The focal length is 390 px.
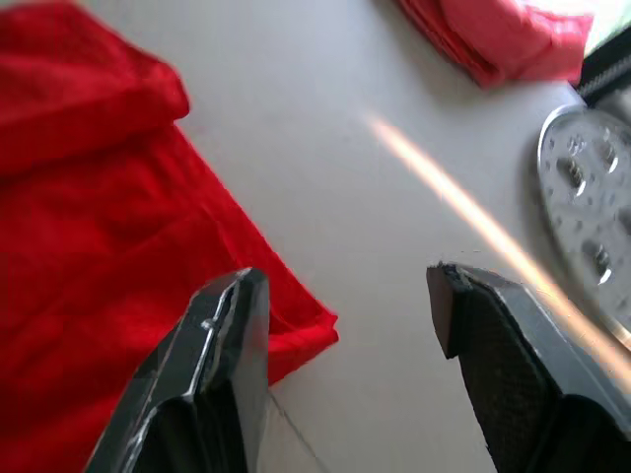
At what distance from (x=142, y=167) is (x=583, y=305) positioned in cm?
28.0

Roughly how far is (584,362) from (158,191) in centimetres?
14.4

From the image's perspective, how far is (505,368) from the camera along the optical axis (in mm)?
68

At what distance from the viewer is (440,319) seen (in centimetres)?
9.4

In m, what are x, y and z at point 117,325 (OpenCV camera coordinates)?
(-0.066, 0.030, 0.127)

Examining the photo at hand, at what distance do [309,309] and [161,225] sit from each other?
0.217ft

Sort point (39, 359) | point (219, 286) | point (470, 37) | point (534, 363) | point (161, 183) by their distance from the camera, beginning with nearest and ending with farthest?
point (534, 363)
point (219, 286)
point (39, 359)
point (161, 183)
point (470, 37)

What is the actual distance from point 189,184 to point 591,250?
0.899ft

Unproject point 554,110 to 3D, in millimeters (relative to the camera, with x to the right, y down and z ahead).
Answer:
(197, -102, 315)

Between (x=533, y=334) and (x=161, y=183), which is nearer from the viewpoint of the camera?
(x=533, y=334)

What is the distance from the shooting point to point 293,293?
15.4 cm

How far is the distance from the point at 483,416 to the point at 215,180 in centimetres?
12.5

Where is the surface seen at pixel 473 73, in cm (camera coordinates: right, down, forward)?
(11.3, -11.6, 27.5)

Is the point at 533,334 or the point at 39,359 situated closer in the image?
the point at 533,334

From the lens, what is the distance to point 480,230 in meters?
0.232

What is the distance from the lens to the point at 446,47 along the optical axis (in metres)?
0.278

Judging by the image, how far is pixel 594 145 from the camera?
0.321 metres

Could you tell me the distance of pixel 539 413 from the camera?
5.9 cm

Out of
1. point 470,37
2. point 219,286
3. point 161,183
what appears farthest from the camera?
point 470,37

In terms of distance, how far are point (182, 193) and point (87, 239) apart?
38 millimetres

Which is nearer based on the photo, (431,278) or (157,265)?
(431,278)

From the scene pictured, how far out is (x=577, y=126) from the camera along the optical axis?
1.057ft

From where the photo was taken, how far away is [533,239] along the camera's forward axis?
0.825 ft
